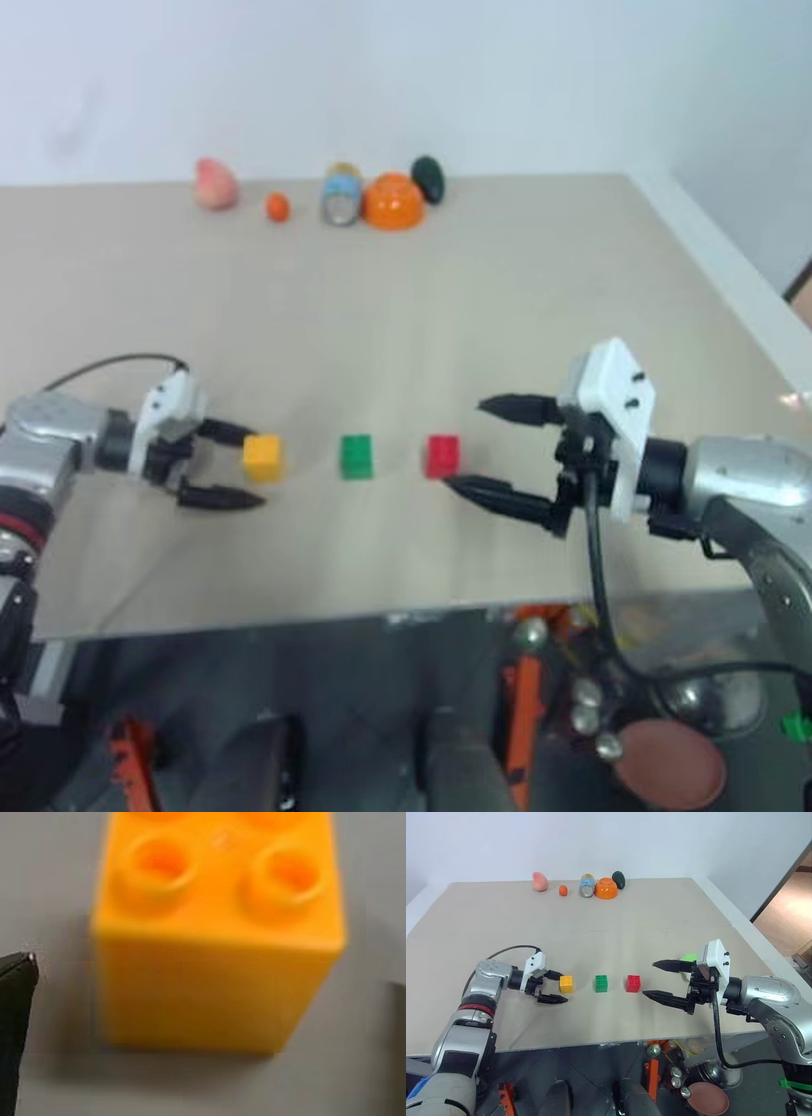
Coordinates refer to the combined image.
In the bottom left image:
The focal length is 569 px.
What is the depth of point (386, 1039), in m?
0.101
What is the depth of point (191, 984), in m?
0.080
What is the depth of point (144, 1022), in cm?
8.9
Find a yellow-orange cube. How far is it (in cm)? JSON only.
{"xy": [220, 917], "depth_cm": 7.2}
